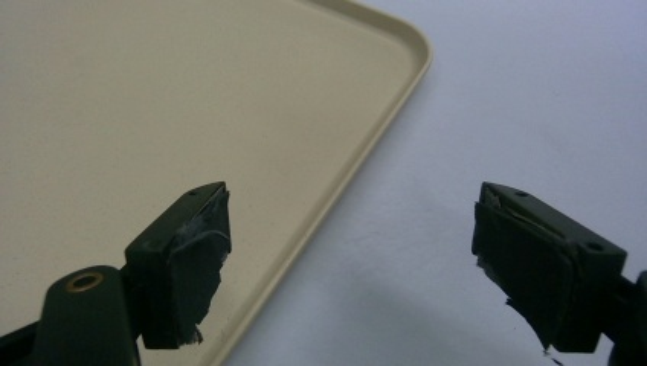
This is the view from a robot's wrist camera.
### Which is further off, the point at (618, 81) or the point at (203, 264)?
The point at (618, 81)

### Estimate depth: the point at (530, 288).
7.7 centimeters

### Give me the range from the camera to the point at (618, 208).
17.3 centimeters

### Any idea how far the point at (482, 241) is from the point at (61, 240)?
17.8 centimeters

